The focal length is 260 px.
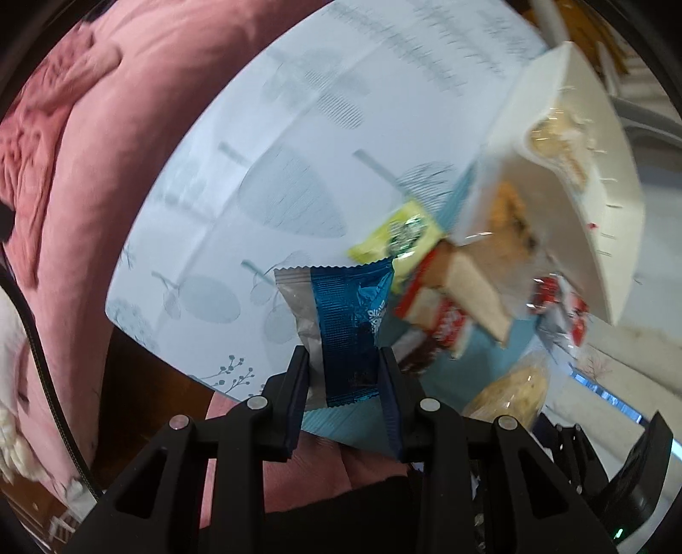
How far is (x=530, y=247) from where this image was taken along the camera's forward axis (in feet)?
0.61

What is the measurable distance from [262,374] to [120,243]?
0.36 metres

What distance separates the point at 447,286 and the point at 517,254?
7.1cm

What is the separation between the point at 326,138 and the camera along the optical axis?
0.18 metres

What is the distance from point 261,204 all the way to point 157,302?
12.0 centimetres

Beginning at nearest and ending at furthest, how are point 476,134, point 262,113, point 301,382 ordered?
point 301,382, point 262,113, point 476,134

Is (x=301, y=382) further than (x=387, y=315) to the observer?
No

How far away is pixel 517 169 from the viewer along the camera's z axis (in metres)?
0.17

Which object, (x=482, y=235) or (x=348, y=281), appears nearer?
(x=348, y=281)

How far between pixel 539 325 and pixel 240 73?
0.44 meters

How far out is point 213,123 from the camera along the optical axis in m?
0.16

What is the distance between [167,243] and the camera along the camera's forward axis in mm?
174

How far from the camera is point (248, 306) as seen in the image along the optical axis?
20.0cm

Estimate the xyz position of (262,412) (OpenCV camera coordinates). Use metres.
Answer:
(-0.024, 0.039, 0.074)

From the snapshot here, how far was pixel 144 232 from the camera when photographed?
0.546 ft

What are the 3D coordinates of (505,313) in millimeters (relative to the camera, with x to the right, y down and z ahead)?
(164, 24, 222)

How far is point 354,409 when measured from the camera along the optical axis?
0.25 m

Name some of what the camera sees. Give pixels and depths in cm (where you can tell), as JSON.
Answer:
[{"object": "green packet", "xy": [399, 232], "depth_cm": 19.0}, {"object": "pale leaf-print cloth", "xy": [277, 149], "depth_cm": 17.4}, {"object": "blue foil snack packet", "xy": [350, 324], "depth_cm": 10.6}, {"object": "white bin", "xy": [597, 171]}, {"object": "pink blanket", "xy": [107, 128]}]
